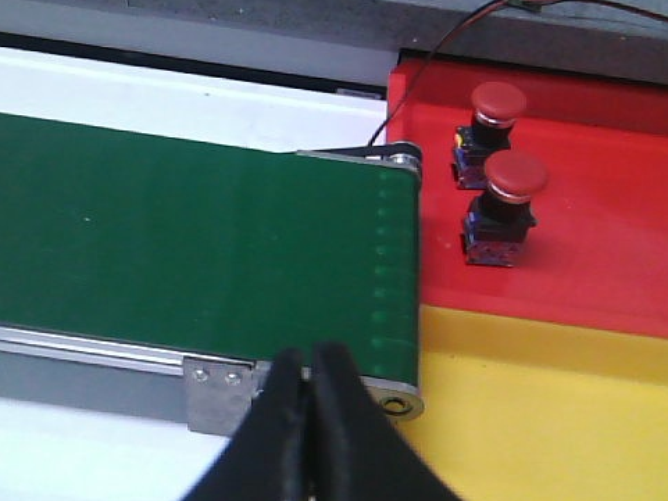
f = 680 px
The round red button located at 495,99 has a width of 0.036 m.
